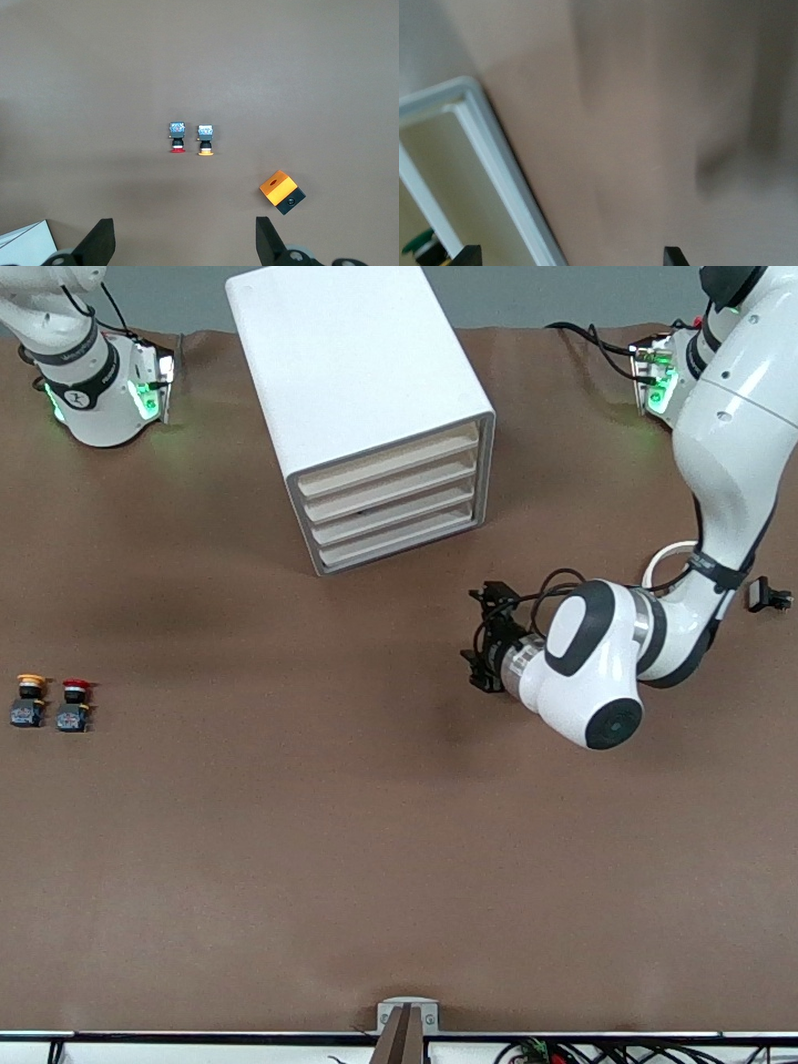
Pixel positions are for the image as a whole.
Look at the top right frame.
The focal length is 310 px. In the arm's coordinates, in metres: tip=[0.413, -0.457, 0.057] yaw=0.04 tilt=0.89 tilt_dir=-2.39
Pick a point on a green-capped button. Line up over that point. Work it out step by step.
Green-capped button: at (419, 242)
Spot straight below the gripper: (643, 196)
Offset right in the picture ≈ -0.193 m
Offset up in the picture ≈ -0.114 m
Picture right, in the arm's axes = (cos(yaw), sin(yaw)) = (cos(0.04), sin(0.04)) = (0.999, 0.040)
Picture up, in the arm's axes = (-sin(yaw), cos(yaw)) = (-0.040, 0.999)
Move = offset right * picture right + offset up * picture up = -0.193 * (0.999, 0.040) + (-0.114) * (-0.040, 0.999) = (-0.188, -0.122) m
New position = tip + move = (0.413, -0.457) + (-0.188, -0.122) = (0.225, -0.579) m
Length of the move = sqrt((-0.188)^2 + (-0.122)^2) = 0.224 m
Lined up before moving (within 0.02 m)? 0.224 >= 0.02, so no
